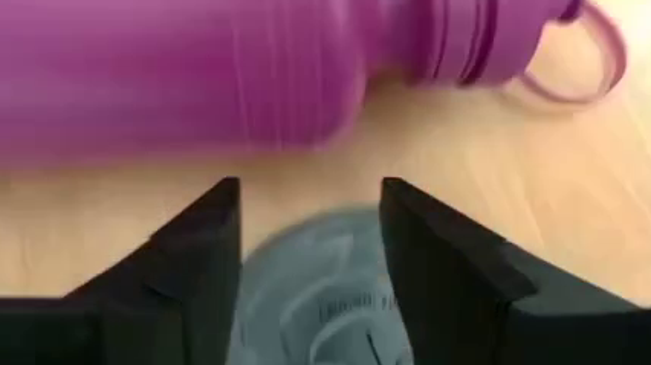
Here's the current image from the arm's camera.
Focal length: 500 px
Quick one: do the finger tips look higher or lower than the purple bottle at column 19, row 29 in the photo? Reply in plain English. The finger tips are lower in the photo.
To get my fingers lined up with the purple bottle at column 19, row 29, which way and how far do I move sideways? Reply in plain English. 64 mm left to line up with the purple bottle at column 19, row 29.
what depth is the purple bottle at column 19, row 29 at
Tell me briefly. 110 mm from the camera.
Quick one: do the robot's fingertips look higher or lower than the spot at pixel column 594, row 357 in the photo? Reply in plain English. In the photo, the robot's fingertips appear higher than the spot at pixel column 594, row 357.
